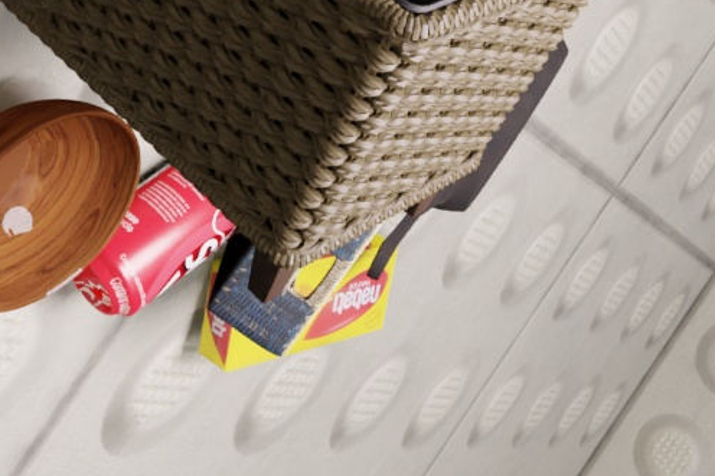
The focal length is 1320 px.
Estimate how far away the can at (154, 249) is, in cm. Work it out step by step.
Endpoints: (91, 306), (203, 194)
Physical span ≈ 11.7 cm
Apparent span = √((203 - 91)² + (306 - 194)²) = 158 px
Depth = focal length × physical span / apparent span = 1320 × 11.7 / 158 = 97.7 cm
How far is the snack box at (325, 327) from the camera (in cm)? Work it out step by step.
Endpoints: (200, 319), (391, 290)
Physical span ≈ 17.6 cm
Apparent span = √((391 - 200)² + (319 - 290)²) = 193 px
Depth = focal length × physical span / apparent span = 1320 × 17.6 / 193 = 120.4 cm
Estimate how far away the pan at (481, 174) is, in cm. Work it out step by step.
Endpoints: (568, 51), (367, 276)
Physical span ≈ 29.4 cm
Apparent span = √((568 - 367)² + (276 - 51)²) = 302 px
Depth = focal length × physical span / apparent span = 1320 × 29.4 / 302 = 128.5 cm
